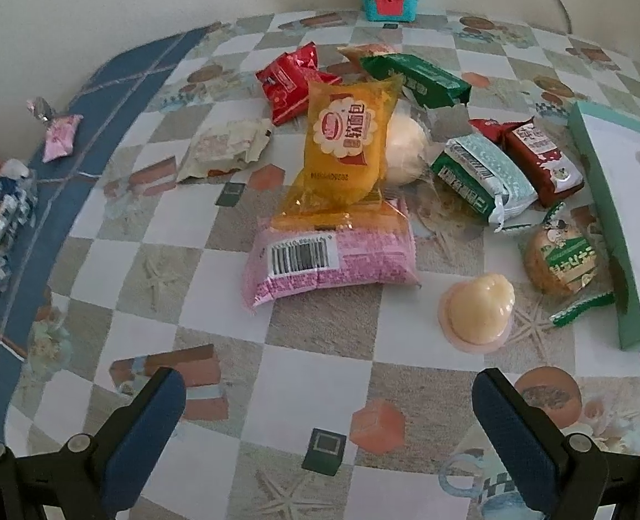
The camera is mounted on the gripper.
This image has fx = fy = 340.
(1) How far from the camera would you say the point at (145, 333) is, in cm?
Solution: 22.1 centimetres.
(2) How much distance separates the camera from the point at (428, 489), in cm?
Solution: 14.6 centimetres.
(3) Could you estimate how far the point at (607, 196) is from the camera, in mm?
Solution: 187 millimetres.
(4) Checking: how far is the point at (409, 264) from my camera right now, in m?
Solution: 0.192 metres.
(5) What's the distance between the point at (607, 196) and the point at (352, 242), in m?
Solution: 0.204 metres.
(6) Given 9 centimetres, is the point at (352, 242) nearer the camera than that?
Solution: No.
